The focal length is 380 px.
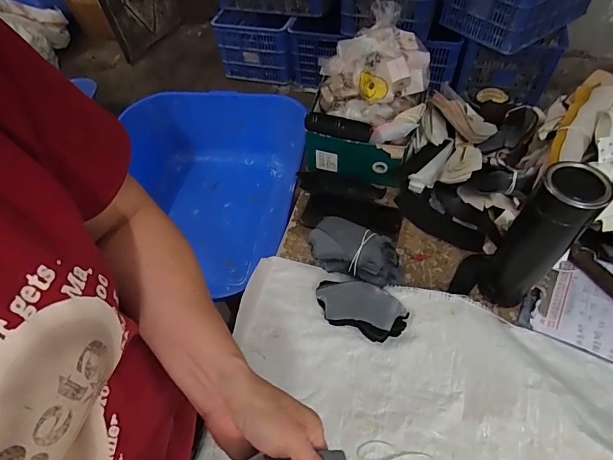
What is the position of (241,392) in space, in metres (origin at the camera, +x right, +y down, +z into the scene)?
(-0.049, 0.123, 0.287)

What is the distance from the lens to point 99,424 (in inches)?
9.36

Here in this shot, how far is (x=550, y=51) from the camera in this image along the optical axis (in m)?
1.773

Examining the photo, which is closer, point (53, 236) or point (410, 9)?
point (53, 236)

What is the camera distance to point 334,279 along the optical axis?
0.565 m

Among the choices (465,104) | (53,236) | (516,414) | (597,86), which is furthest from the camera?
(465,104)

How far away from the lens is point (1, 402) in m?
0.163

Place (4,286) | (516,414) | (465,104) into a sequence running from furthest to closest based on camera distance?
(465,104), (516,414), (4,286)

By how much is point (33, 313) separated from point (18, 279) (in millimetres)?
17

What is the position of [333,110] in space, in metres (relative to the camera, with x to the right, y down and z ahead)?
(0.050, -0.220, 0.693)

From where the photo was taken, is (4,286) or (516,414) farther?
(516,414)

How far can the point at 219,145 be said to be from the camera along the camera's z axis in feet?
3.580

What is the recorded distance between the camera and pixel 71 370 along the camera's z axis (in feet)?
0.620

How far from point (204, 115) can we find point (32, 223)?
0.960 metres

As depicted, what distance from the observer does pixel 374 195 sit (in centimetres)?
65.3

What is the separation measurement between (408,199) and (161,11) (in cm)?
236.1

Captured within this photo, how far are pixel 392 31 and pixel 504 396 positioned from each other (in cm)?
61.3

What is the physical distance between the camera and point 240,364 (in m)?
0.300

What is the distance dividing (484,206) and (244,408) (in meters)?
0.514

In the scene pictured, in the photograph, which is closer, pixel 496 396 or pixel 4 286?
pixel 4 286

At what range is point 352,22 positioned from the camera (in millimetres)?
1714

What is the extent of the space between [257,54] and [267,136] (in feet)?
3.435

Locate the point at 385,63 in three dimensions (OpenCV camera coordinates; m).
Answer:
(0.138, -0.289, 0.653)
